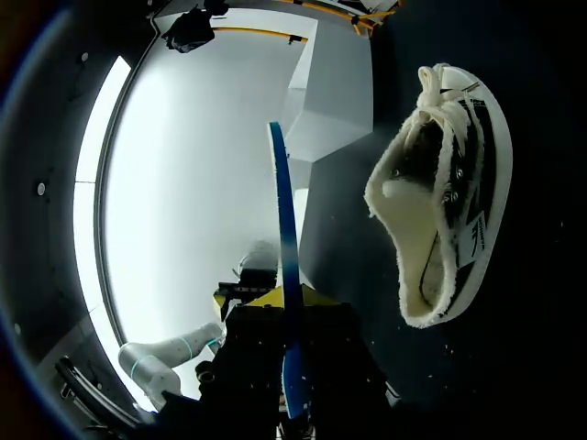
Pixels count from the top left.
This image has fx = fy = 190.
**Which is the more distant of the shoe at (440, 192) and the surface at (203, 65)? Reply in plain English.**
Comparing how far the shoe at (440, 192) and the surface at (203, 65) are from the camera, the farther is the surface at (203, 65).

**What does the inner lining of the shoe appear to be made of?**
The lining appears to be made of a fuzzy, fleece-like fabric.

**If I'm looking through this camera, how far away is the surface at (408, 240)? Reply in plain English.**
The distance from the camera to the surface at (408, 240) is 6 in.

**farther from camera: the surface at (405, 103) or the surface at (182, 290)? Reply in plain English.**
Comparing how far the surface at (405, 103) and the surface at (182, 290) are from the camera, the farther is the surface at (182, 290).

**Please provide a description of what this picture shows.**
The picture shows a wide-angle view from a gripper holding a long, thin blue object, with a single black and white shoe lying on a dark surface to the right and part of a white robot arm visible at the lower left.

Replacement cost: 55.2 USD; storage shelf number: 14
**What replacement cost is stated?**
55.2 USD

